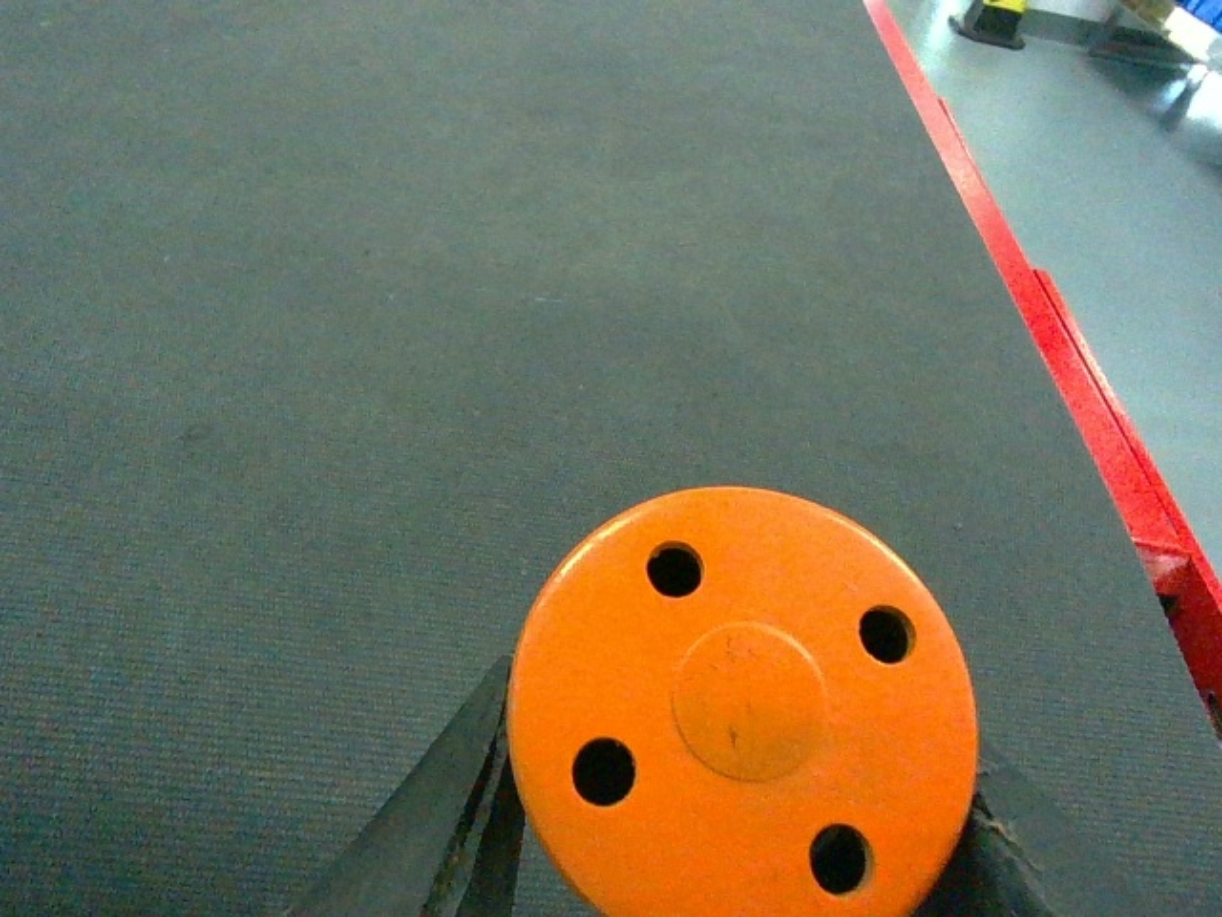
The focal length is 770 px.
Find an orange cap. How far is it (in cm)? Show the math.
Location: (745, 698)
Edges: (508, 702), (972, 702)
Span in the image = 972 - 508 = 464 px
Physical span ~ 4.5 cm
Depth = focal length * physical span / span in the image = 770 * 4.5 / 464 = 7.5 cm
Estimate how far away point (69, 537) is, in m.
0.249
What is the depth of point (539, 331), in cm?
35.2
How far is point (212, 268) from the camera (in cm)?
34.8
